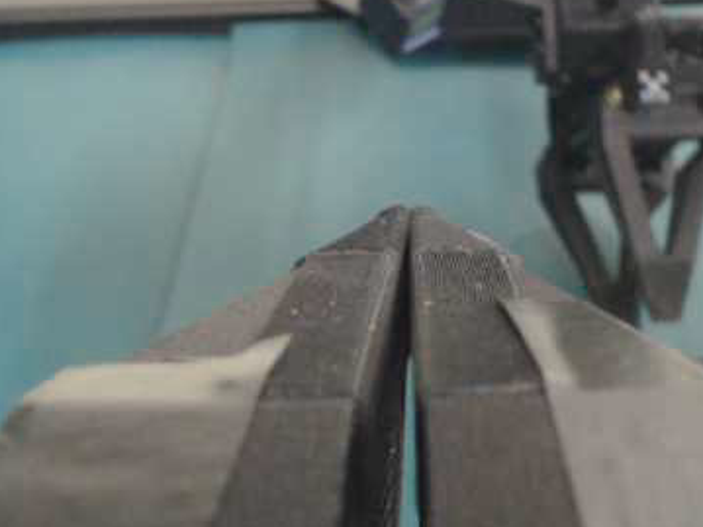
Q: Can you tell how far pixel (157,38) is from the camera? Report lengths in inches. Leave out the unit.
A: 31.9
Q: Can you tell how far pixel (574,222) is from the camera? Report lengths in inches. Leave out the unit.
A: 21.3
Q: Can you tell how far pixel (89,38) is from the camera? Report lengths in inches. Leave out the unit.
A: 32.2
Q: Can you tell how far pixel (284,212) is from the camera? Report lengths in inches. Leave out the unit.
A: 25.6
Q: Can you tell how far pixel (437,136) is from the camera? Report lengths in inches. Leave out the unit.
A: 27.2
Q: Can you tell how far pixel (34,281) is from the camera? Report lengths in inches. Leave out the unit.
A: 24.9
